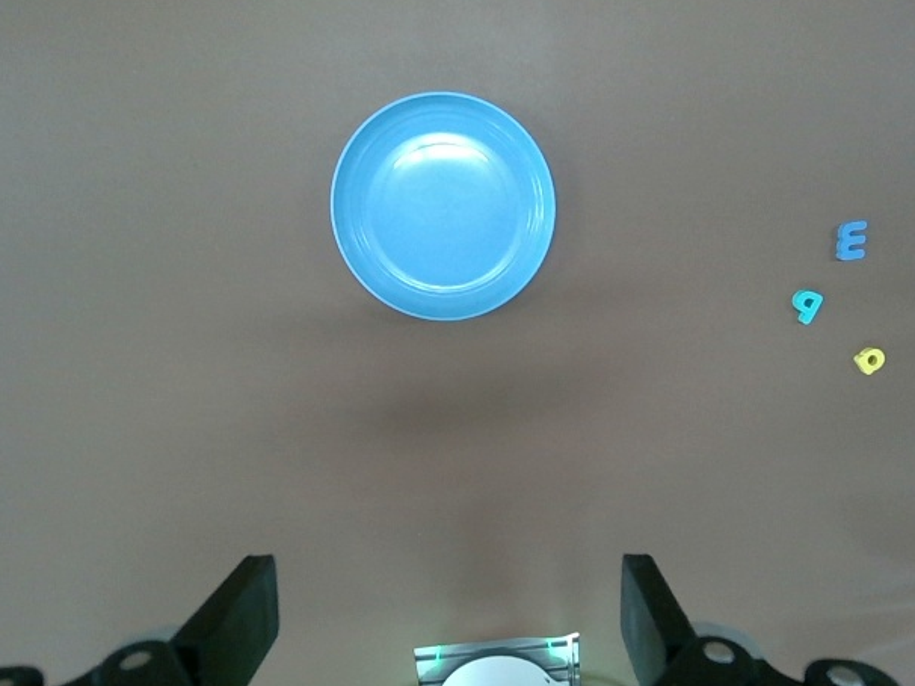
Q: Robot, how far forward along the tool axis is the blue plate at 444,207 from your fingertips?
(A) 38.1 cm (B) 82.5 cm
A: (A) 38.1 cm
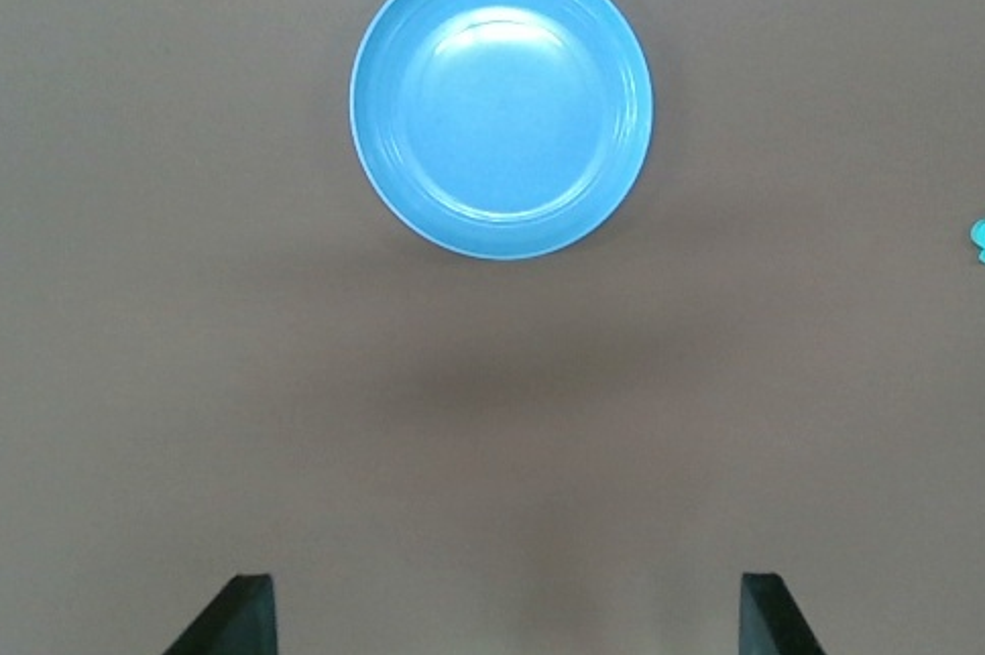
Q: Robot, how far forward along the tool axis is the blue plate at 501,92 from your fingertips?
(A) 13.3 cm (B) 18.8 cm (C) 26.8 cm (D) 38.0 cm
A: (D) 38.0 cm
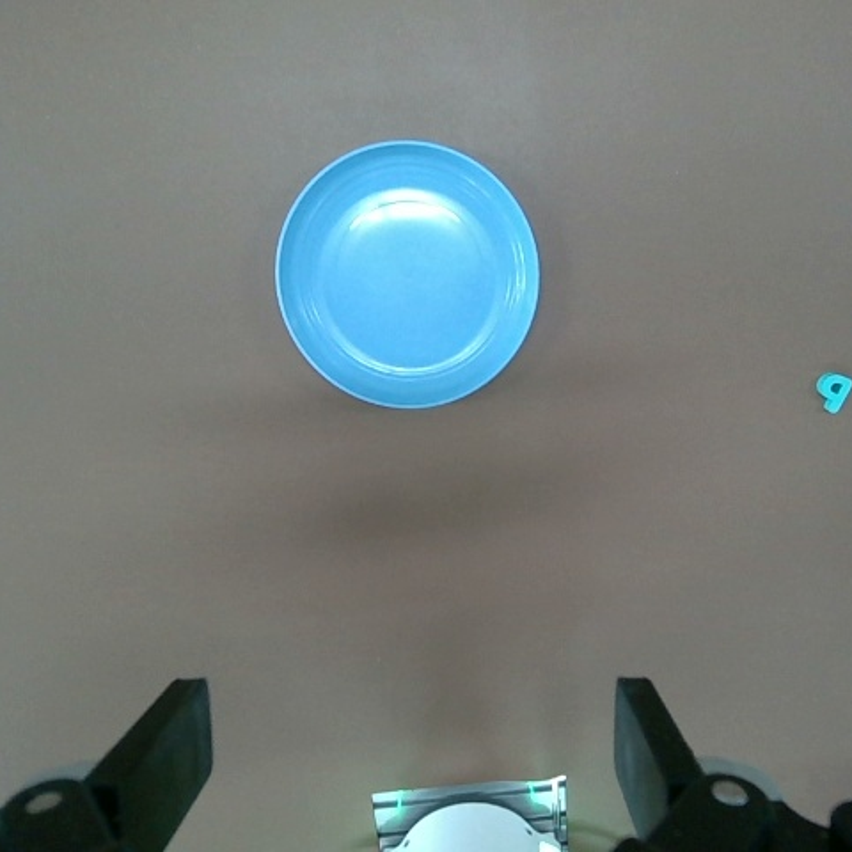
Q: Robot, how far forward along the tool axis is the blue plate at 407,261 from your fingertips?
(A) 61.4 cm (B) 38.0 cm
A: (B) 38.0 cm
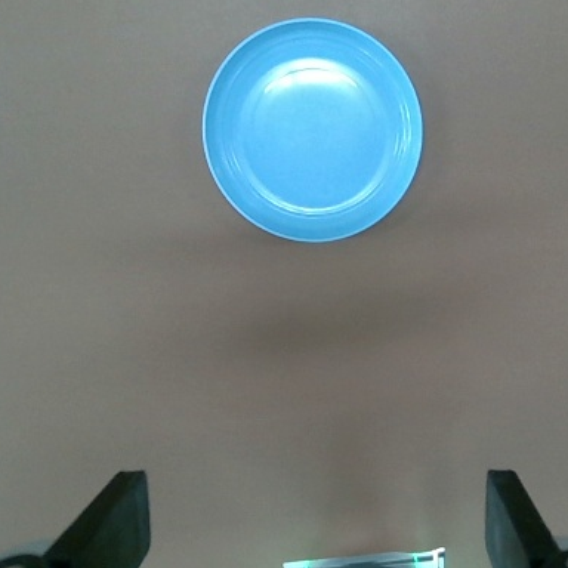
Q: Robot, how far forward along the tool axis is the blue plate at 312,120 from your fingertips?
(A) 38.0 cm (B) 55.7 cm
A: (A) 38.0 cm
